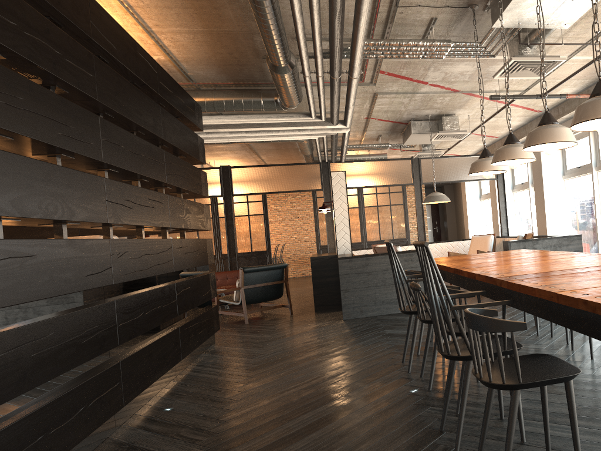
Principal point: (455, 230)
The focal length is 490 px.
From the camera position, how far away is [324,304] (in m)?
7.49

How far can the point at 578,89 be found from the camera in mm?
7735

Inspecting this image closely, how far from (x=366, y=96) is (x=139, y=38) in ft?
9.93

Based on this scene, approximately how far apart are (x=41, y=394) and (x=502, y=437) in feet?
7.35

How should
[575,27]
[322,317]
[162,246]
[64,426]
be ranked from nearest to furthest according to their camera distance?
[64,426] < [162,246] < [575,27] < [322,317]

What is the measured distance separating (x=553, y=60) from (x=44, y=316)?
15.5ft

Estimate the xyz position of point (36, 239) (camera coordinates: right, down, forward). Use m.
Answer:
(-1.98, 0.04, 2.31)

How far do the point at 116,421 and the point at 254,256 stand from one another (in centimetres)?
837

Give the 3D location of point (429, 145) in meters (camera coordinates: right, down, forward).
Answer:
(-0.55, -1.81, 10.41)

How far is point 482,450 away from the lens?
7.07ft

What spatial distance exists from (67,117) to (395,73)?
4.02m

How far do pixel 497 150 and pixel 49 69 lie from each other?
2.75 m

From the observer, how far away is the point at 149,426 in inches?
121

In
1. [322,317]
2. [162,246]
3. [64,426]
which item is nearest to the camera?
[64,426]

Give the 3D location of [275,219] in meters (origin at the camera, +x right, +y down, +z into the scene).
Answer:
(-5.41, -0.32, 14.70)

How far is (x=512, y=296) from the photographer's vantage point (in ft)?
8.41

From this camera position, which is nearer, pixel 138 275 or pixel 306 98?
pixel 138 275

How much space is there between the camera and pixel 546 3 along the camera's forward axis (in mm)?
4021

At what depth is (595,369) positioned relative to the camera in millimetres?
3457

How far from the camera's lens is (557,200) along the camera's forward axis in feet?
31.4

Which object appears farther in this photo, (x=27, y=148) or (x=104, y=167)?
(x=104, y=167)

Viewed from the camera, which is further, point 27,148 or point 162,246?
point 162,246

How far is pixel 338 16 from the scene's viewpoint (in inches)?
141
